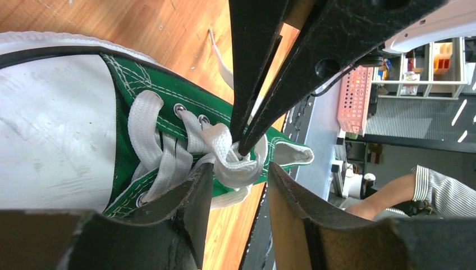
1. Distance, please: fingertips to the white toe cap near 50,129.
9.5 centimeters
